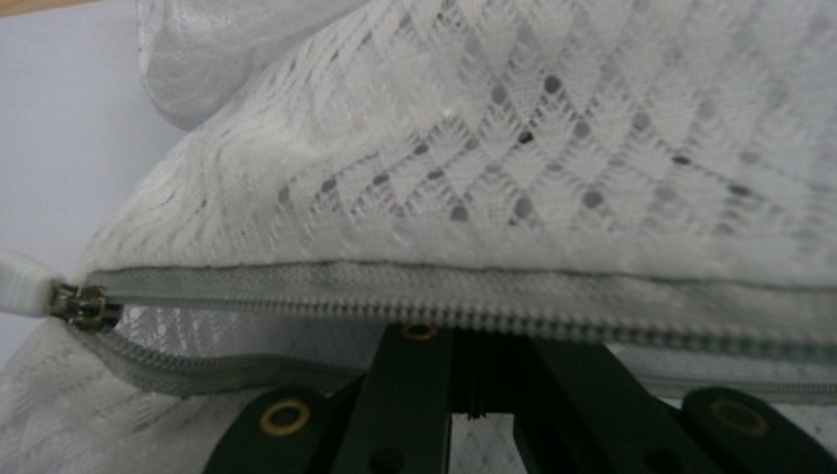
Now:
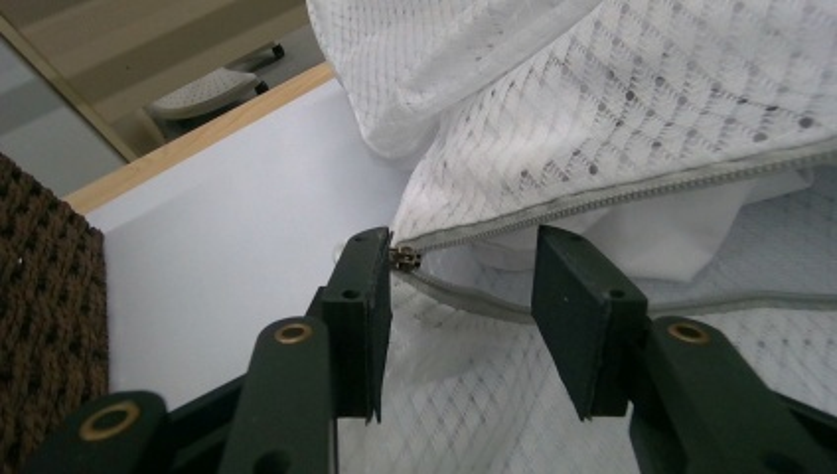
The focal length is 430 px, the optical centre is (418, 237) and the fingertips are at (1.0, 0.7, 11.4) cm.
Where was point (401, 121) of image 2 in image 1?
[175, 55]
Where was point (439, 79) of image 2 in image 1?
[243, 2]
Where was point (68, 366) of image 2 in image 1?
out of view
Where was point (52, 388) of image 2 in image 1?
out of view
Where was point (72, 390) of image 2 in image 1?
out of view
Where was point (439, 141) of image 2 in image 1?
[234, 105]
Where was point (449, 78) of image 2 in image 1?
[256, 2]
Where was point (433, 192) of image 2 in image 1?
[179, 188]
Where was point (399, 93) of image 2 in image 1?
[175, 7]
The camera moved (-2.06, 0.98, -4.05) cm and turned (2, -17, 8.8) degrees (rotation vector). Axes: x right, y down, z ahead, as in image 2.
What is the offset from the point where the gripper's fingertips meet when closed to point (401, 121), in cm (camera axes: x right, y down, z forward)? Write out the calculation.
Same point in image 1: (175, 55)
Lens distortion: small
Corrected for the turn = (175, 55) rotated by (-2, 17, -8.8) degrees = (304, 117)
Disparity in x = 304 - 401 = -97 px
Pixels from centre = 304 - 418 = -114 px
Depth = (focal length · move right - pixels from centre · move ahead) / disparity = (430 · (-2.06) - (-114) · (-4.05)) / (-97) = (-885.8 - 461.7) / (-97) = -1347.5 / (-97) = 13.9 cm
Right of the camera = (x - centre x) · depth / focal length = (401 - 418) · 13.9 / 430 = -0.5 cm
Down from the camera = (y - centre y) · depth / focal length = (121 - 237) · 13.9 / 430 = -3.7 cm
Offset = (right, down, depth) - fingertips = (-0.5, -3.7, 13.9) - (1.0, 0.7, 11.4) = (-1.5, -4.4, 2.5) cm
Would closing now pinch that exact spot? no
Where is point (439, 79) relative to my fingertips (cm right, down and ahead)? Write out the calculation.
Same point in image 1: (243, 2)
Lens distortion: small
Corrected for the turn = (243, 2) rotated by (-2, 17, -8.8) degrees = (352, 56)
Disparity in x = 352 - 439 = -87 px
Pixels from centre = 352 - 418 = -66 px
Depth = (focal length · move right - pixels from centre · move ahead) / disparity = (430 · (-2.06) - (-66) · (-4.05)) / (-87) = (-885.8 - 267.3) / (-87) = -1153.1 / (-87) = 13.3 cm
Right of the camera = (x - centre x) · depth / focal length = (439 - 418) · 13.3 / 430 = 0.6 cm
Down from the camera = (y - centre y) · depth / focal length = (79 - 237) · 13.3 / 430 = -4.9 cm
Offset = (right, down, depth) - fingertips = (0.6, -4.9, 13.3) - (1.0, 0.7, 11.4) = (-0.4, -5.6, 1.9) cm
Would closing now pinch that exact spot? no
